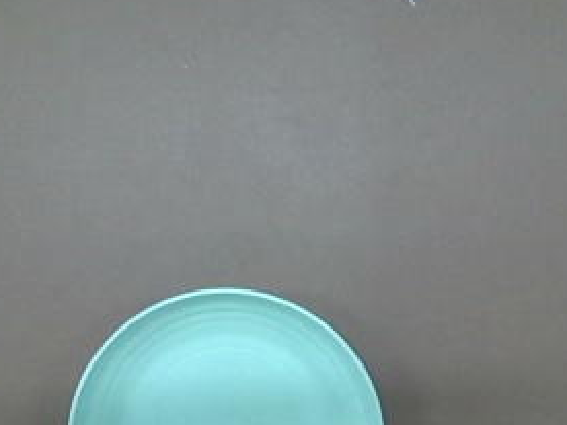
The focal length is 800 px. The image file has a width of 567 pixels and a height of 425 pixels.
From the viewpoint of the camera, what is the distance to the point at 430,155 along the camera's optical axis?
51.7cm

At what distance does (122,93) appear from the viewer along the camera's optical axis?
51.3cm

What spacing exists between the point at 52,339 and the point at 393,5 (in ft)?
1.00

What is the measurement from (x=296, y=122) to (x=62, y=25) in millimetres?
159

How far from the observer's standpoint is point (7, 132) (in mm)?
510

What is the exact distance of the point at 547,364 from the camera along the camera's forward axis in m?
0.51

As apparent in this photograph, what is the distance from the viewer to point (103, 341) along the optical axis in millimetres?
508

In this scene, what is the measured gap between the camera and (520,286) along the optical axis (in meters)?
0.52

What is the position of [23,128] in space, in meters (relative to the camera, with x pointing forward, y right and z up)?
(0.511, -0.165, 0.052)

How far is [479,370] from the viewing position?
0.51m

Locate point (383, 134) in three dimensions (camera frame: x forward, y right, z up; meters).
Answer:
(0.517, 0.063, 0.048)

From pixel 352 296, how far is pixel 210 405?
4.54 inches

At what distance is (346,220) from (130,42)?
0.18 metres

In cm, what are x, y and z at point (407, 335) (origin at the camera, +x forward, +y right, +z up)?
(51.2, 8.0, -8.1)

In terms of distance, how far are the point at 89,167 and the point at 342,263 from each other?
0.565 ft

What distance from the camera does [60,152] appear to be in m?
0.51

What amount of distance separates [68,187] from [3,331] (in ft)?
0.34

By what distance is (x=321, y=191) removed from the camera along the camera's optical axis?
20.26 inches
